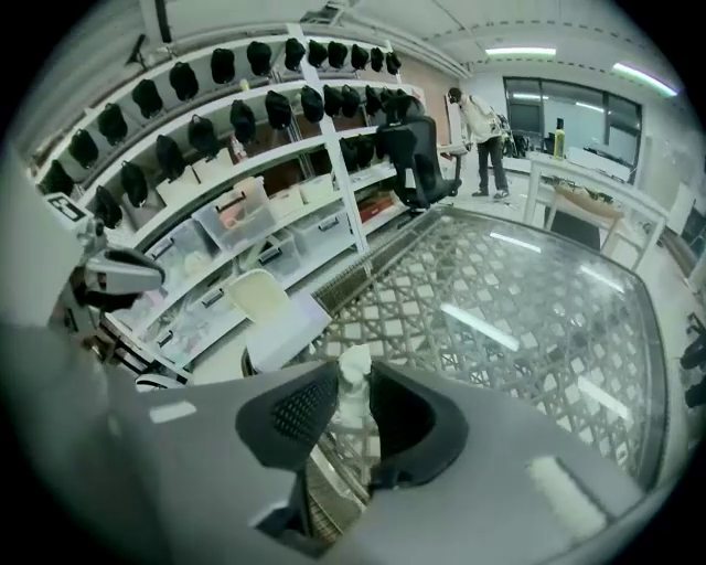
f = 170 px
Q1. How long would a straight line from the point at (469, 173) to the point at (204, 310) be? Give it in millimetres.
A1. approximately 4522 millimetres

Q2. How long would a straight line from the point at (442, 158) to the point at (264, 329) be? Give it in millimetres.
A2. approximately 2770 millimetres

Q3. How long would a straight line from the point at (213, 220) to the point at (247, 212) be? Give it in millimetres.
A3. approximately 191 millimetres

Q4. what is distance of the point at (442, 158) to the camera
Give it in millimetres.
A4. approximately 1866 millimetres

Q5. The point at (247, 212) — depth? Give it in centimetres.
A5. approximately 79.2 centimetres

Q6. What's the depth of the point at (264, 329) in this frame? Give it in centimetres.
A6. approximately 21.6 centimetres

